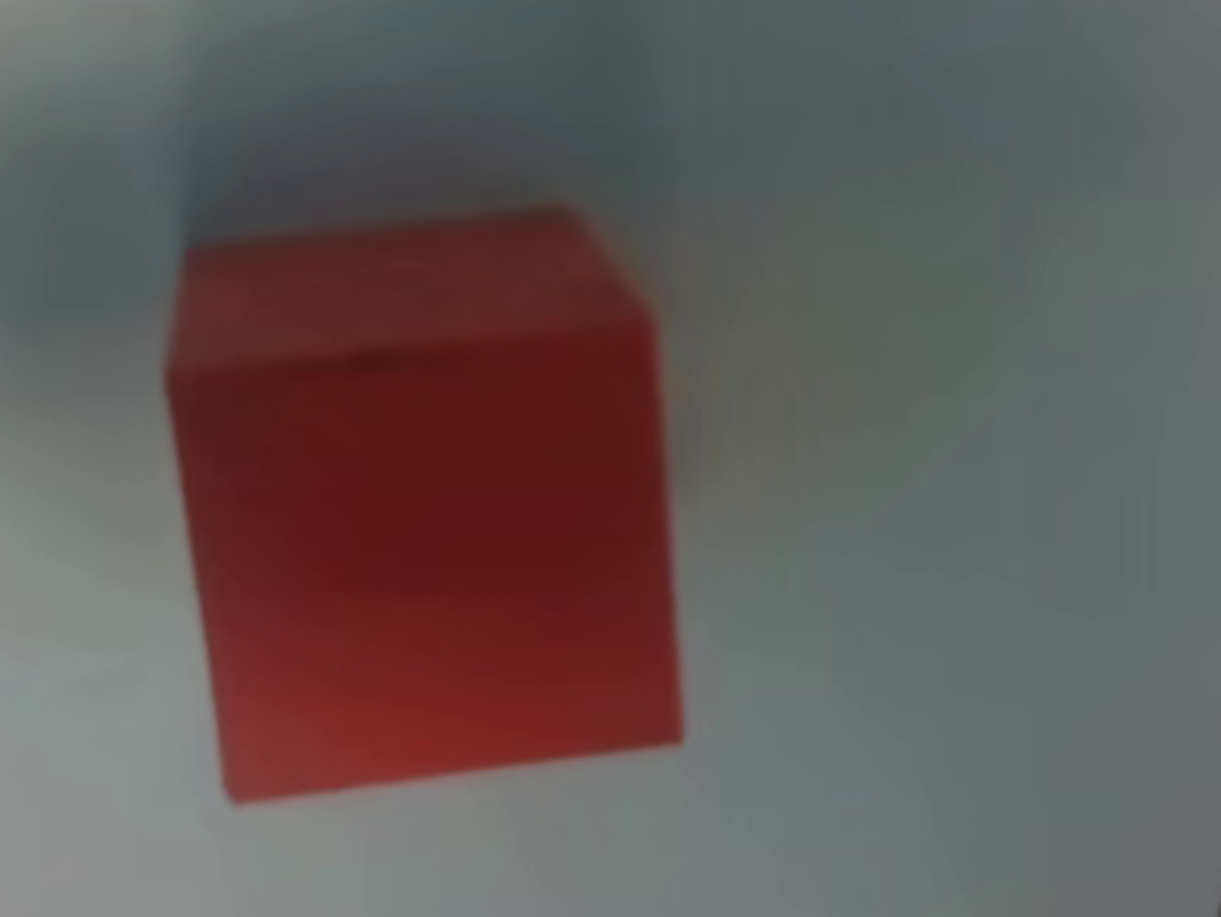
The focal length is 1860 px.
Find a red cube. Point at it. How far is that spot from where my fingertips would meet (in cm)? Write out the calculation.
Where the fingertips would meet: pixel (484, 814), depth ≈ 12.0 cm
Red cube: pixel (424, 501), depth ≈ 15.4 cm
Forward = object depth − fingertip depth = 15.4 − 12.0 = 3.4 cm
Right of the fingertips ≈ -0.4 cm
Down from the fingertips ≈ -1.7 cm
Total distance = √(forward² + right² + down²) = √(3.4² + (-0.4)² + (-1.7)²) = 3.8 cm
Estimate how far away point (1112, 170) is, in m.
0.195
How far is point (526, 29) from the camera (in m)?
0.186
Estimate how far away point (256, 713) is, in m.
0.157
